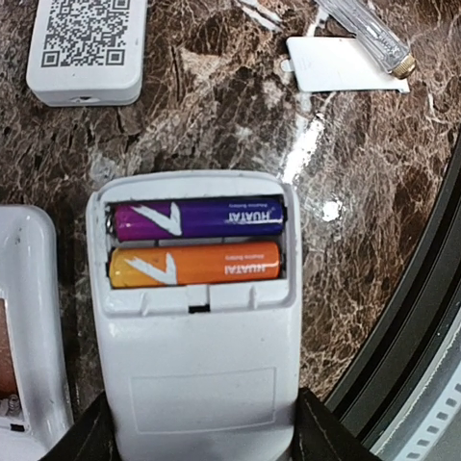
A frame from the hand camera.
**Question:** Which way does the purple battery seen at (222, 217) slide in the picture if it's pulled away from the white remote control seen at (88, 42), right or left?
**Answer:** right

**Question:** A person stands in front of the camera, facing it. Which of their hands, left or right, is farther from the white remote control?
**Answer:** left

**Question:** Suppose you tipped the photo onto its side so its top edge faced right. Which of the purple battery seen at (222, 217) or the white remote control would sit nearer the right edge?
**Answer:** the white remote control

